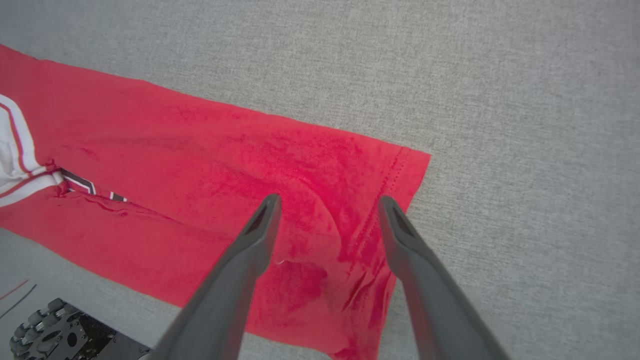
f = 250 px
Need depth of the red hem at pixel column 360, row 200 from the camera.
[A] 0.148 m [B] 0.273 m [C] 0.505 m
A
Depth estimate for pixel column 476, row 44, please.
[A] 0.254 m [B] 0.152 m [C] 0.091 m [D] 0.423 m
B
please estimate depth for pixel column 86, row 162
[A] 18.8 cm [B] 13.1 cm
A
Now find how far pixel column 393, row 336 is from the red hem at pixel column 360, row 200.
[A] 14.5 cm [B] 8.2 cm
B
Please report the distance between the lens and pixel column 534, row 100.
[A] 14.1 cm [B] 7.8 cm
A
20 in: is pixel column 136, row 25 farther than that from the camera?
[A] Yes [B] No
B
